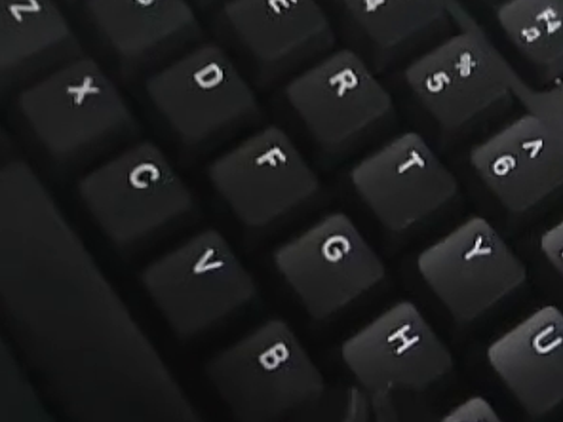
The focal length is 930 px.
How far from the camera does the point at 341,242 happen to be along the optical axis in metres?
0.16

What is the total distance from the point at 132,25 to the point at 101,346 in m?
0.06

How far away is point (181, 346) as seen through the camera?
0.15 meters

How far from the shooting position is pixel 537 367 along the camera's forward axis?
148 millimetres

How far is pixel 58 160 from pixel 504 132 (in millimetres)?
76

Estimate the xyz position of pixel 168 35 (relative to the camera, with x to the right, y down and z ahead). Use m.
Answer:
(-0.020, -0.031, 0.168)

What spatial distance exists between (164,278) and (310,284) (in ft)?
0.08

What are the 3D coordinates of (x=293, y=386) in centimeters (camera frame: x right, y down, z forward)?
(0.2, 2.8, 14.8)

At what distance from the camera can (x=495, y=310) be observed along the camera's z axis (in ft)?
0.50

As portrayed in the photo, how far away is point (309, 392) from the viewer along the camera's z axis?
14.8 cm

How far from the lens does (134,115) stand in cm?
16.5

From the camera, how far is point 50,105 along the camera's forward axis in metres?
0.16

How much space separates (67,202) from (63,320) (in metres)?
0.02

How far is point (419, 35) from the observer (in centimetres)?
16.8

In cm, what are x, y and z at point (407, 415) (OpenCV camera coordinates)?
(1.4, 2.3, 10.4)

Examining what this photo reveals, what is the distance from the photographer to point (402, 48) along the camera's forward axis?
0.549 ft

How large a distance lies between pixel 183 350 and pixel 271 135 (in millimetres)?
39
